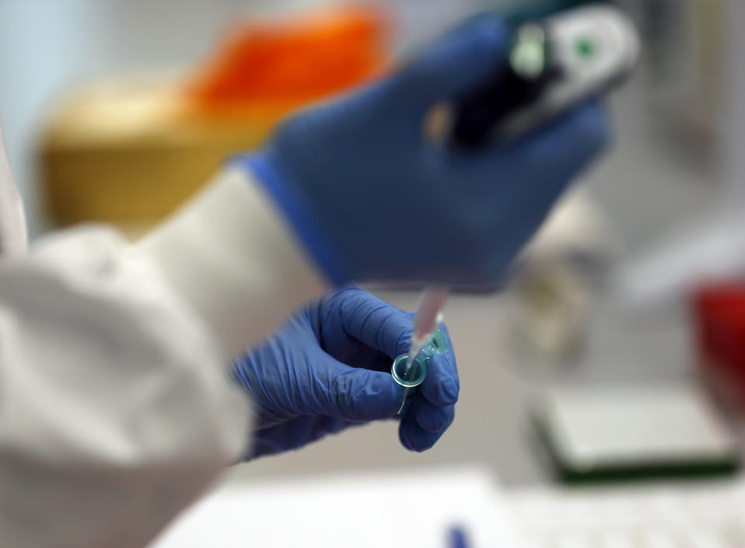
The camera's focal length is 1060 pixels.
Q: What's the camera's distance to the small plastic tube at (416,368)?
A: Roughly 40.0 centimeters.
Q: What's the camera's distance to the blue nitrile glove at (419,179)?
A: Roughly 37.7 centimeters.
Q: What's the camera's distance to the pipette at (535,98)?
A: Roughly 38.1 centimeters.
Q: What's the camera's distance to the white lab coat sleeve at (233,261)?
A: Roughly 38.3 centimeters.
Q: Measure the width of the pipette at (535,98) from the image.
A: That'd be about 2.8 centimeters.
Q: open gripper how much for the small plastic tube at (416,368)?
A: My estimate is 1.3 centimeters.
